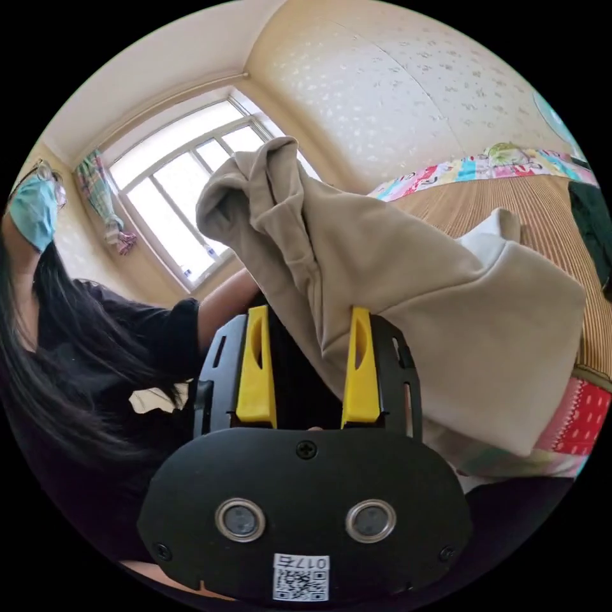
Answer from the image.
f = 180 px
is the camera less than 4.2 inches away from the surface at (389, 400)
Yes.

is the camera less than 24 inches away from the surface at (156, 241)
No.

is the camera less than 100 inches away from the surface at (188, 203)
Yes.

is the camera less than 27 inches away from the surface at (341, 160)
No.

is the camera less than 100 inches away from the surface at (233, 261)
Yes.

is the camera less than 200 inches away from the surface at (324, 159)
Yes.

